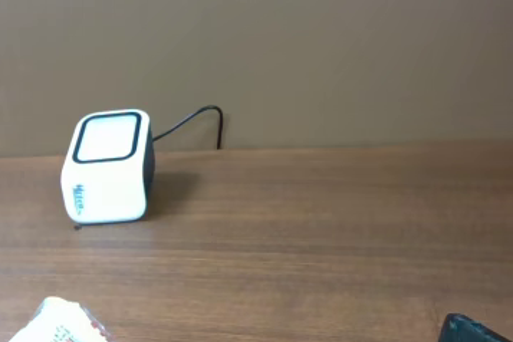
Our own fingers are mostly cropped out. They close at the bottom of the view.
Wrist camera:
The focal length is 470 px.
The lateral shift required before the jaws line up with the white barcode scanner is 0.111 metres to the left.
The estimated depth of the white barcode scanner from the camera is 0.490 metres.
